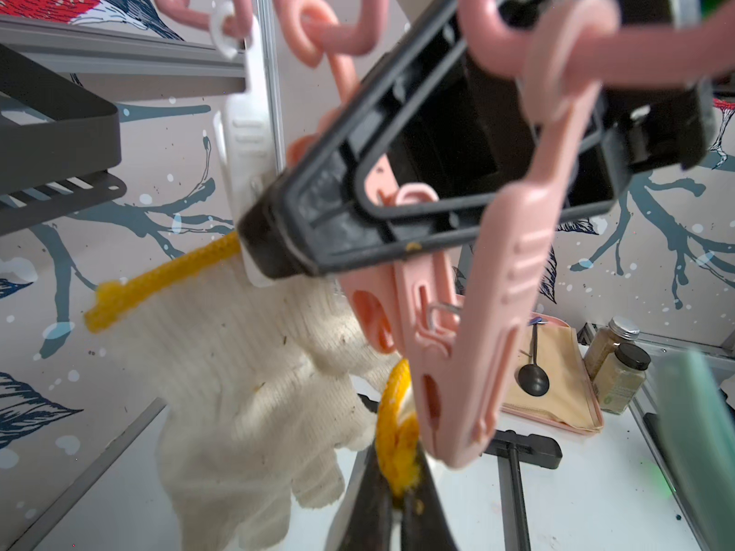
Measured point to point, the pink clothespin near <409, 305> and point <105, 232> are 0.50 m apart.
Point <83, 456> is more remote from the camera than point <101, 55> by 0.10 m.
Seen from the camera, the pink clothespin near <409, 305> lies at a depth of 0.07 m.
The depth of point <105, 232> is 0.43 m.
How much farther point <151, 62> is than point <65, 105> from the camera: 0.13 m.
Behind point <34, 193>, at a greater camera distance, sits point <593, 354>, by 0.32 m.
